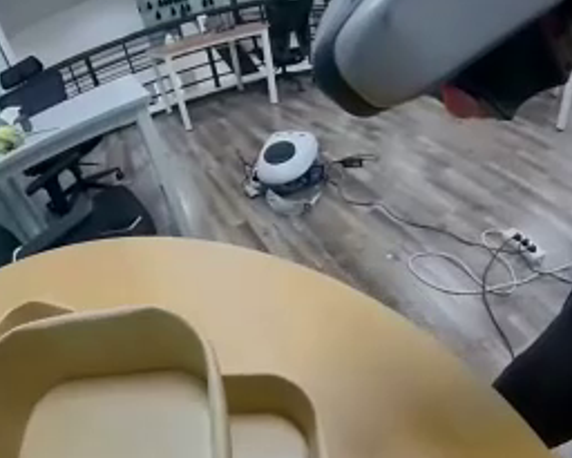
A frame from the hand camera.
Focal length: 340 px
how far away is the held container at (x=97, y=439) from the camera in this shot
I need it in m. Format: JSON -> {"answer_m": 0.11}
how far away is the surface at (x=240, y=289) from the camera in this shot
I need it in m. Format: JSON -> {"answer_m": 0.30}
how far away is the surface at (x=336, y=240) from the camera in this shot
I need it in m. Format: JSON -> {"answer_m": 1.59}
